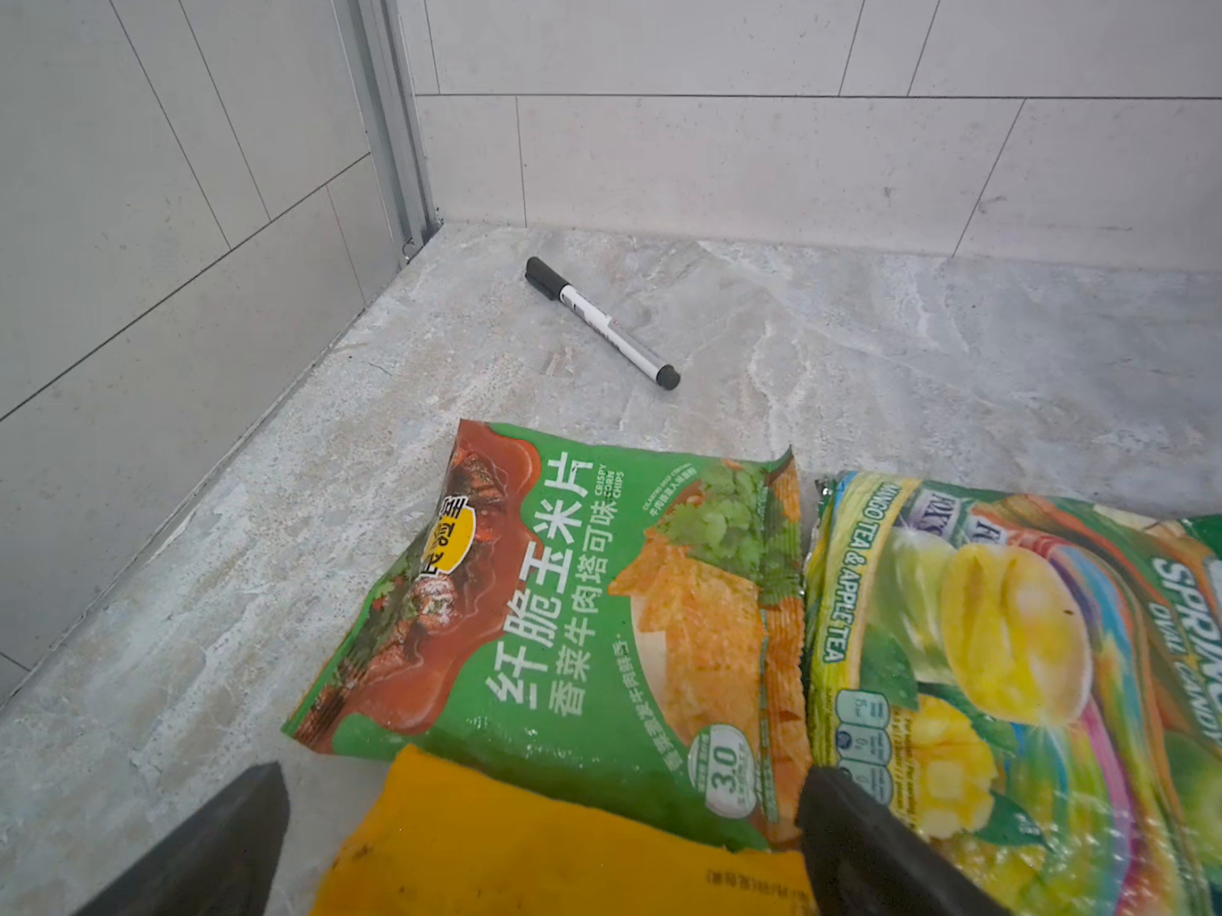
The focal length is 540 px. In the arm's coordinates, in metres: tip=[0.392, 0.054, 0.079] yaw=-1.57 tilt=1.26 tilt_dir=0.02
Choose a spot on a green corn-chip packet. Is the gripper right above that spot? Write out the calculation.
Green corn-chip packet: at (546, 621)
Where the gripper would land: (544, 842)
Offset right in the image ≈ 0.000 m
Offset up in the image ≈ 0.059 m
Image right, in the arm's axes = (cos(yaw), sin(yaw)) = (cos(-1.57), sin(-1.57)) = (0.001, -1.000)
Image up, in the arm's axes = (-sin(yaw), cos(yaw)) = (1.000, 0.001)
Move = offset right × image right + offset up × image up = 0.000 × (0.001, -1.000) + 0.059 × (1.000, 0.001) = (0.059, 0.000) m
Target = tip + move = (0.392, 0.054) + (0.059, 0.000) = (0.451, 0.054) m
Distance to move = √(0.059² + 0.000²) = 0.059 m
Lined up (within 0.02 m)? 0.059 ≥ 0.02, so no
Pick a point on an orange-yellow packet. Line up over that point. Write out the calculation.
Orange-yellow packet: at (546, 855)
Where the gripper would land: (544, 842)
Offset right in the image ≈ 0.000 m
Offset up in the image ≈ -0.003 m
Image right, in the arm's axes = (cos(yaw), sin(yaw)) = (cos(-1.57), sin(-1.57)) = (0.001, -1.000)
Image up, in the arm's axes = (-sin(yaw), cos(yaw)) = (1.000, 0.001)
Move = offset right × image right + offset up × image up = 0.000 × (0.001, -1.000) + (-0.003) × (1.000, 0.001) = (-0.003, 0.000) m
Target = tip + move = (0.392, 0.054) + (-0.003, 0.000) = (0.389, 0.054) m
Distance to move = √((-0.003)² + 0.000²) = 0.003 m
Lined up already (within 0.02 m)? 0.003 < 0.02, so yes
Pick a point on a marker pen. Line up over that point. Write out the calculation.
Marker pen: at (600, 323)
Where the gripper would land: (544, 842)
Offset right in the image ≈ 0.033 m
Offset up in the image ≈ 0.241 m
Image right, in the arm's axes = (cos(yaw), sin(yaw)) = (cos(-1.57), sin(-1.57)) = (0.001, -1.000)
Image up, in the arm's axes = (-sin(yaw), cos(yaw)) = (1.000, 0.001)
Move = offset right × image right + offset up × image up = 0.033 × (0.001, -1.000) + 0.241 × (1.000, 0.001) = (0.241, -0.033) m
Target = tip + move = (0.392, 0.054) + (0.241, -0.033) = (0.633, 0.021) m
Distance to move = √(0.241² + (-0.033)²) = 0.243 m
Lined up already (within 0.02 m)? 0.243 ≥ 0.02, so no
